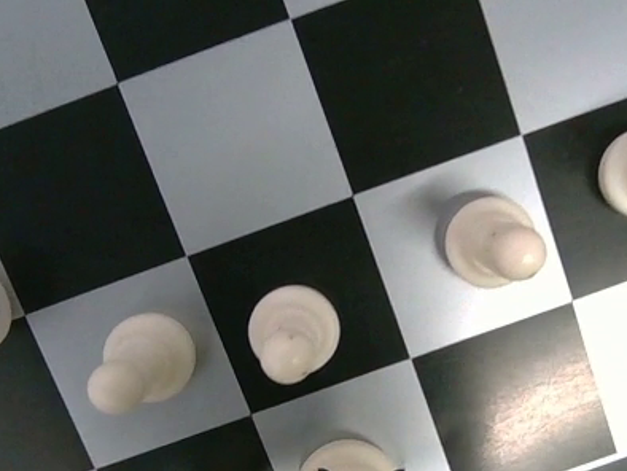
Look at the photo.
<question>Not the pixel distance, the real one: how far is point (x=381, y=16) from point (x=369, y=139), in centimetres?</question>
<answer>2.0</answer>
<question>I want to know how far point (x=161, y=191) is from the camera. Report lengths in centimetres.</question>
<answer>11.3</answer>
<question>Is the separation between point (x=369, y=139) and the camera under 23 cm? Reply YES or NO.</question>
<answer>YES</answer>
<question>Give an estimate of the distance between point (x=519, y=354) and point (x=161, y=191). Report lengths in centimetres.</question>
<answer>7.1</answer>
